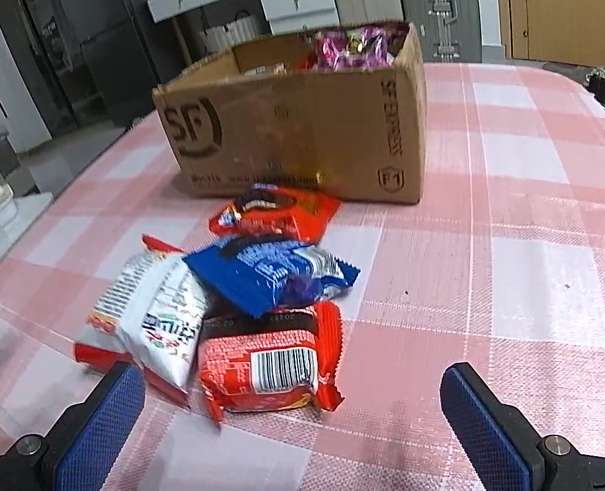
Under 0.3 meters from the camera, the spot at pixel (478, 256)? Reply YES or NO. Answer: YES
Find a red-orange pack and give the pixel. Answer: (276, 211)
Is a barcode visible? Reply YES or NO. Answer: YES
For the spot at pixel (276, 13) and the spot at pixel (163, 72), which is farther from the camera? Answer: the spot at pixel (163, 72)
